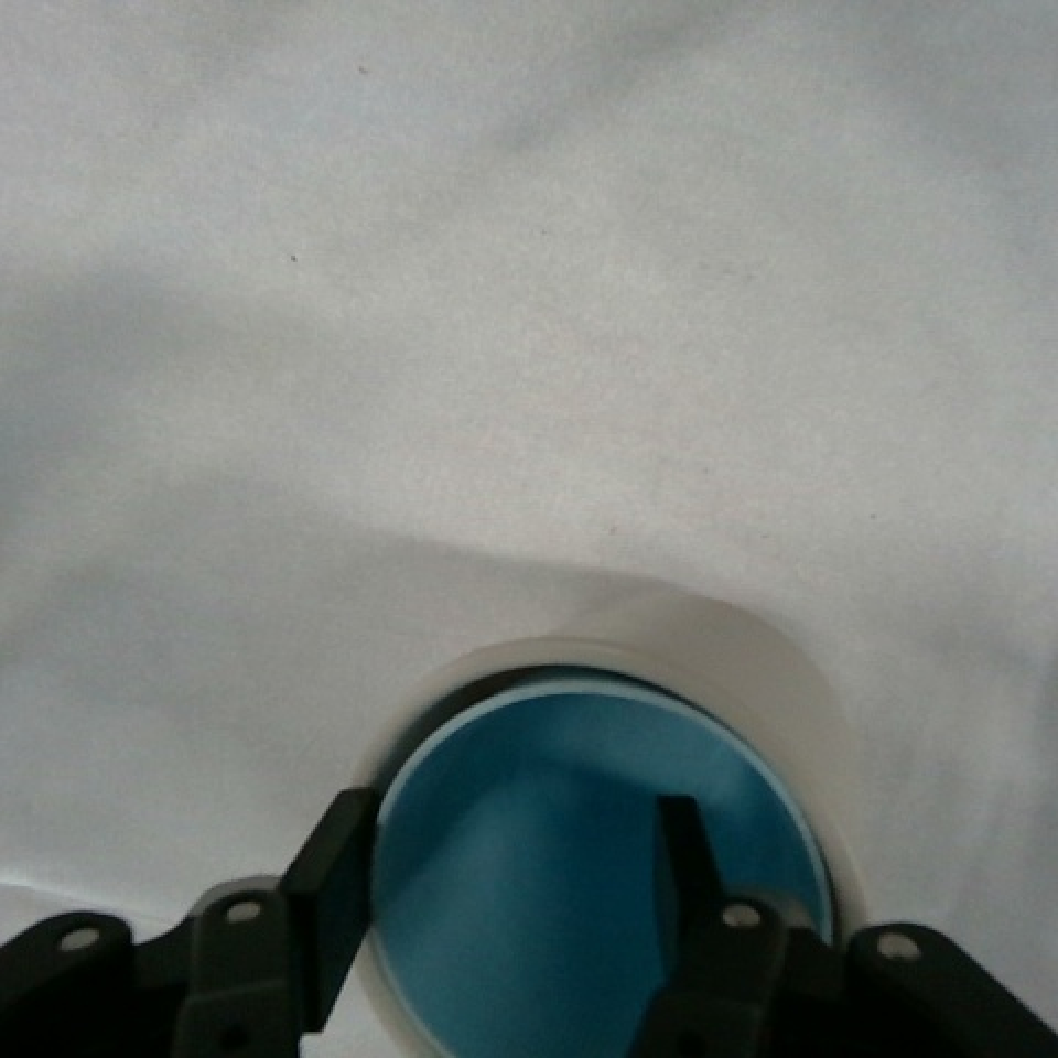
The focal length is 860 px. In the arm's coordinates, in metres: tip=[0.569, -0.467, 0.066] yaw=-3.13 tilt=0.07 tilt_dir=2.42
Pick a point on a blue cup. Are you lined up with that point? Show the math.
Blue cup: pixel (587, 884)
Where the gripper would land: (517, 848)
Error right in the picture: about 0.014 m
Error up in the picture: about -0.008 m
Picture right, in the arm's axes = (cos(yaw), sin(yaw)) = (cos(-3.13), sin(-3.13)) = (-1.000, -0.012)
Picture up, in the arm's axes = (-sin(yaw), cos(yaw)) = (0.012, -1.000)
Move = error right * picture right + error up * picture up = 0.014 * (-1.000, -0.012) + (-0.008) * (0.012, -1.000) = (-0.014, 0.008) m
Goal = tip + move = (0.569, -0.467) + (-0.014, 0.008) = (0.555, -0.459) m
Distance to move = sqrt((-0.014)^2 + 0.008^2) = 0.016 m
Lined up (within 0.02 m)? 0.016 < 0.02, so yes
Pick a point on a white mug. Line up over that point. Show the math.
White mug: pixel (796, 686)
Where the gripper would land: (517, 848)
Error right in the picture: about 0.071 m
Error up in the picture: about 0.016 m
Picture right, in the arm's axes = (cos(yaw), sin(yaw)) = (cos(-3.13), sin(-3.13)) = (-1.000, -0.012)
Picture up, in the arm's axes = (-sin(yaw), cos(yaw)) = (0.012, -1.000)
Move = error right * picture right + error up * picture up = 0.071 * (-1.000, -0.012) + 0.016 * (0.012, -1.000) = (-0.071, -0.017) m
Goal = tip + move = (0.569, -0.467) + (-0.071, -0.017) = (0.498, -0.484) m
Distance to move = sqrt((-0.071)^2 + (-0.017)^2) = 0.073 m
Lined up before the move (within 0.02 m)? 0.073 >= 0.02, so no
